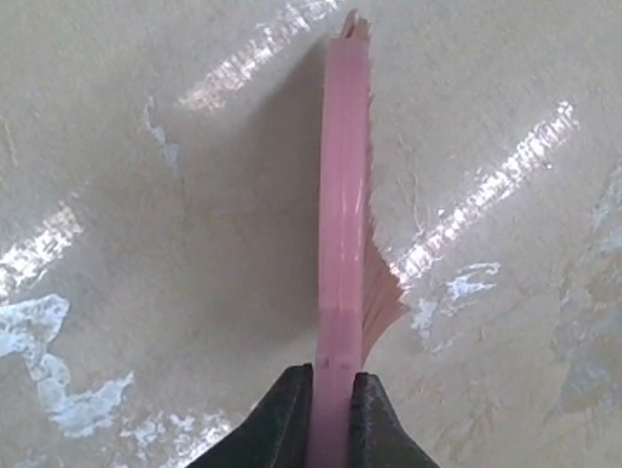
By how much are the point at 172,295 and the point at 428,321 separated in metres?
0.105

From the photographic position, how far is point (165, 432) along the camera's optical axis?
0.265 meters

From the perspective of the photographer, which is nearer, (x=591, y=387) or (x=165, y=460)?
(x=165, y=460)

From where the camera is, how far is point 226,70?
252mm

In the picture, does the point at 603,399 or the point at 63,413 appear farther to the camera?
the point at 603,399

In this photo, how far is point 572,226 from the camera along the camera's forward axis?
0.287 metres

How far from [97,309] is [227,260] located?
50 millimetres

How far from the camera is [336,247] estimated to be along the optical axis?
0.488 ft

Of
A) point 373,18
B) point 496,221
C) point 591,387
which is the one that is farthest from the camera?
point 591,387

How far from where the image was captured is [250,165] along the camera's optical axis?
258mm

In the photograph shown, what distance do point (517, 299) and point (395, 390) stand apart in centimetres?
6.6

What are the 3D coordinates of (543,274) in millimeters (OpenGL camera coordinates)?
(102, -18, -288)

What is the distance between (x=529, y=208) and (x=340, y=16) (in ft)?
0.363

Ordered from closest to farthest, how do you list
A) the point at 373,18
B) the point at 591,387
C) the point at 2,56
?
the point at 2,56 < the point at 373,18 < the point at 591,387

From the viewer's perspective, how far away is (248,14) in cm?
25.1

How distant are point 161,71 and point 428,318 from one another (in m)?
0.141

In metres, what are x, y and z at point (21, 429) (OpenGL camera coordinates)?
(-0.107, -0.073, -0.255)

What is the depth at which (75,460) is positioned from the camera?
0.260 metres

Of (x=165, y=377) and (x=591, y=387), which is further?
(x=591, y=387)

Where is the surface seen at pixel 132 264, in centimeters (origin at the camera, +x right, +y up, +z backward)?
(-6.5, -1.2, -25.5)

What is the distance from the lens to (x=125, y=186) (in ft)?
0.824

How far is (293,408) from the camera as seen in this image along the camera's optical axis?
0.116 metres

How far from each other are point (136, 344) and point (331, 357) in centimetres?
14.5
